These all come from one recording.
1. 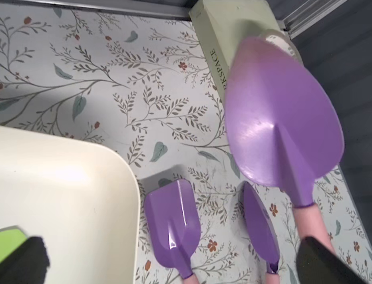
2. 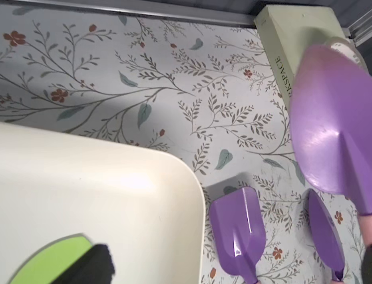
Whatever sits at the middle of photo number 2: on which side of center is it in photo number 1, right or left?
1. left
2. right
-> 1
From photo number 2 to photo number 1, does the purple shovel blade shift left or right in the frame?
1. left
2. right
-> 1
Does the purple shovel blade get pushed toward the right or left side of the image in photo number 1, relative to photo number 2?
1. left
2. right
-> 1
